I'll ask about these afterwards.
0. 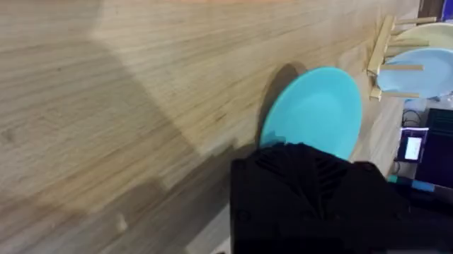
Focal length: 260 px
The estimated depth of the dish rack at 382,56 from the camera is 408 mm.
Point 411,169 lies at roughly 2236 mm from the camera.
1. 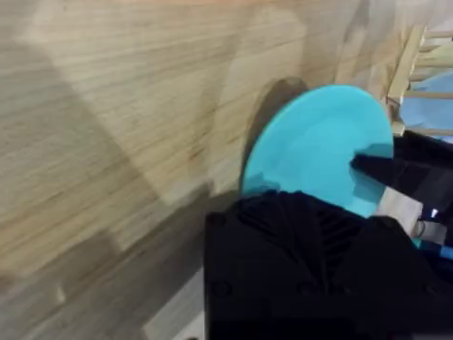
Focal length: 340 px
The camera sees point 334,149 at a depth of 215 mm.
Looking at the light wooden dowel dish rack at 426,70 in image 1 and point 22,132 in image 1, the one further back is the light wooden dowel dish rack at 426,70 in image 1.
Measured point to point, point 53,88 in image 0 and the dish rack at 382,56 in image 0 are 456 mm apart.
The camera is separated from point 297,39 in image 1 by 218 mm.
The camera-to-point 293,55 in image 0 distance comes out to 217 mm.
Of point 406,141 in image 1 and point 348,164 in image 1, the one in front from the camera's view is point 348,164 in image 1.
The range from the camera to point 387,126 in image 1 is 219 mm.
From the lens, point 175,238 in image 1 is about 157 mm away.
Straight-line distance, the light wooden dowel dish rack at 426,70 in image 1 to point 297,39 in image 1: 291 mm.
